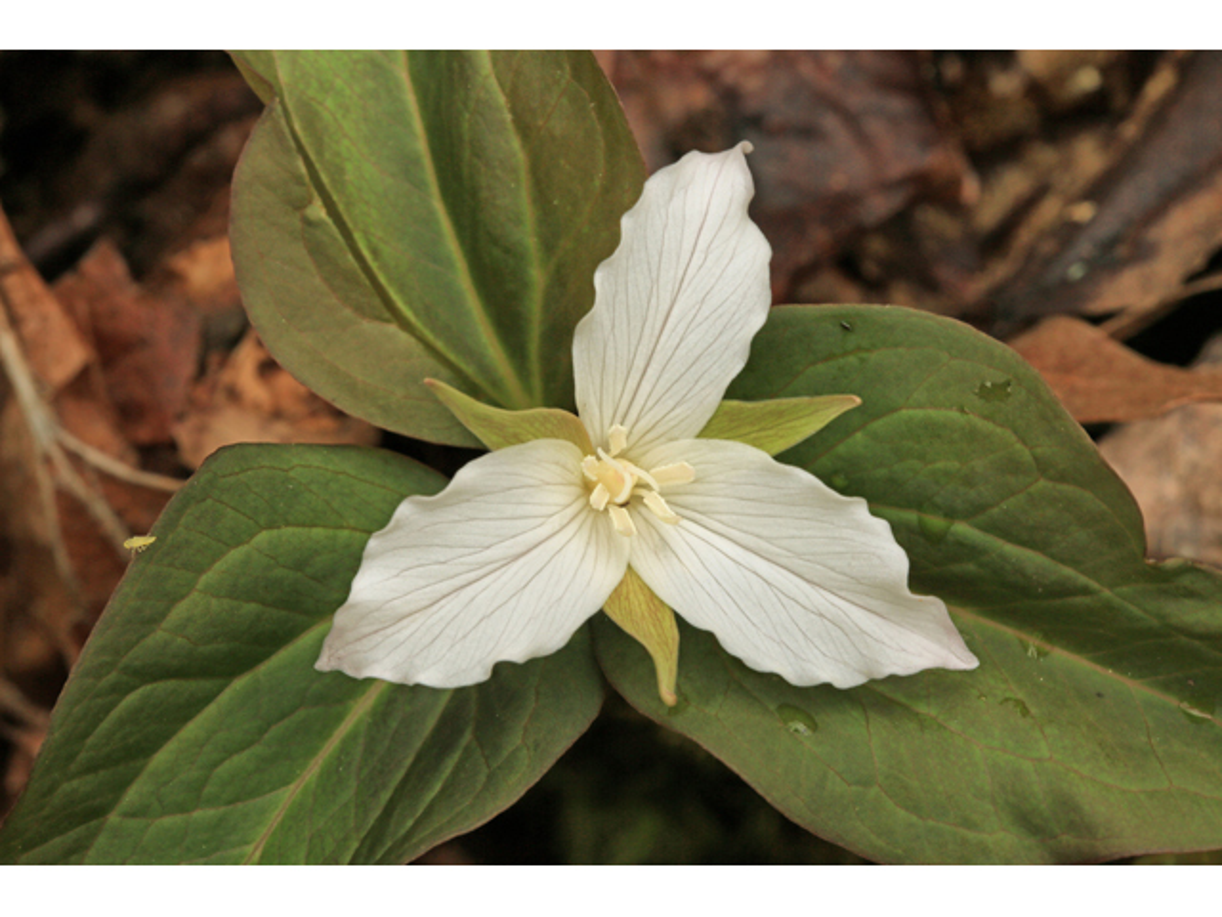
With the gripper opened to 33 mm, will the broad green leaf at (430, 224) fit between the fingers?
nope

To grasp the white petal at (791, 574), what opening width is needed? Tell me briefly.
The physical width of the white petal at (791, 574) comes out to 25 mm.

how big is the white petal at (791, 574) lengthwise
Tell me briefly.
Measured along its longest side, the white petal at (791, 574) is about 51 mm.

In this picture, how far from the camera is the white petal at (791, 574)? Tell me briefly.
The camera is separated from the white petal at (791, 574) by 175 mm.

